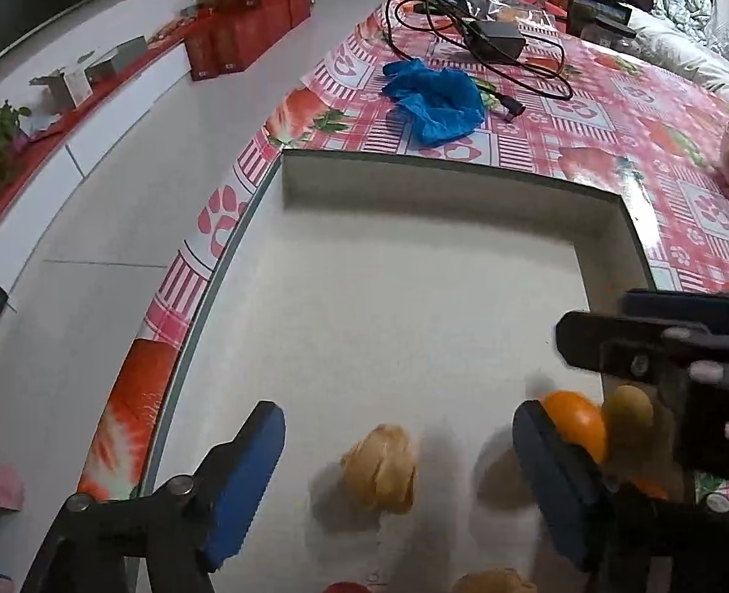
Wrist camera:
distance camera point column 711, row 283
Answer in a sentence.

Along the camera's viewing axis, point column 711, row 283 is 18.6 centimeters out.

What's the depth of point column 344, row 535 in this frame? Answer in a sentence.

Relative to the camera, point column 344, row 535 sits at a depth of 12.8 centimeters.

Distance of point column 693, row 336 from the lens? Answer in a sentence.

Looking through the camera, point column 693, row 336 is about 6.5 centimeters away.

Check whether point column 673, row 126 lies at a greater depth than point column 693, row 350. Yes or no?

yes

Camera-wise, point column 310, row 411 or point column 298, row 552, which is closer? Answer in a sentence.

Of point column 298, row 552 and point column 310, row 411, the one nearer the lens is point column 298, row 552.

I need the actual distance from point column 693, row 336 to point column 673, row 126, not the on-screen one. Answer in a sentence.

A straight line from point column 693, row 336 to point column 673, row 126 would be 44.0 centimeters long.

